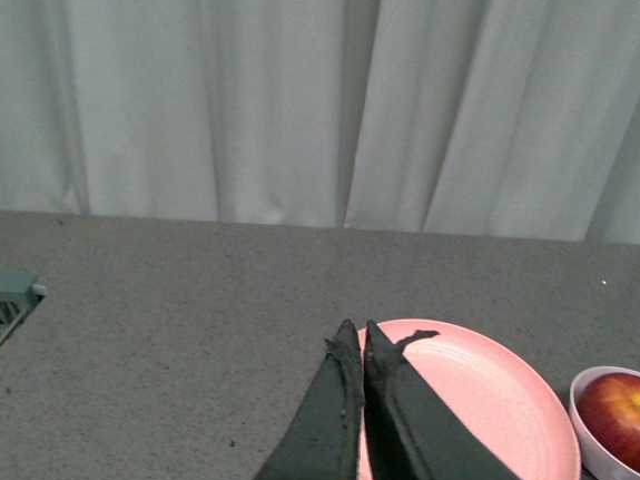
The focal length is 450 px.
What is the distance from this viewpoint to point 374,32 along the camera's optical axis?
1.887 feet

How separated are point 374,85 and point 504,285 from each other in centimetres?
32.3

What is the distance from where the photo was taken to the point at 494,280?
62.2cm

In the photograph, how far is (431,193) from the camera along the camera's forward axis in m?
0.681

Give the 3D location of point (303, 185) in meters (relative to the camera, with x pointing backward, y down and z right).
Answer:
(-0.670, -0.082, -0.025)

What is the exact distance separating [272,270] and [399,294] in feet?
0.564

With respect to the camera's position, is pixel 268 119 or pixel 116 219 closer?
pixel 268 119

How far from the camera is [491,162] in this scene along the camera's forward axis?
0.642m

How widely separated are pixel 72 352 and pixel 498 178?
0.595 m

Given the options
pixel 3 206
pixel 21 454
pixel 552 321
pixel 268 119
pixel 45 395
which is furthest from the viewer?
pixel 3 206

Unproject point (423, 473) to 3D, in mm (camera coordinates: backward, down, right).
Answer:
(-60, 32, 14)

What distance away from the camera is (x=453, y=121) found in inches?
24.53

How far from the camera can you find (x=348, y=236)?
695 mm

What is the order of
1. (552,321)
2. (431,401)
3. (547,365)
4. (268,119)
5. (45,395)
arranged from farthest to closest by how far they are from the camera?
(268,119)
(552,321)
(547,365)
(45,395)
(431,401)

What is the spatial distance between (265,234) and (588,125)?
0.483 metres

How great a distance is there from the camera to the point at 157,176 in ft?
2.178

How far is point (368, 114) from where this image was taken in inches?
23.69

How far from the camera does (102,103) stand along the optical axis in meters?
0.604

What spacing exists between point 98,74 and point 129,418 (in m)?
0.442

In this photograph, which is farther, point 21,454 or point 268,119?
point 268,119

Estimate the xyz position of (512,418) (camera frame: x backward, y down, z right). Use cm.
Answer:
(-41.3, 16.7, 18.1)

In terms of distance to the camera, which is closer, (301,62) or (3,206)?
(301,62)

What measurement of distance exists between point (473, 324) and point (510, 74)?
323 mm
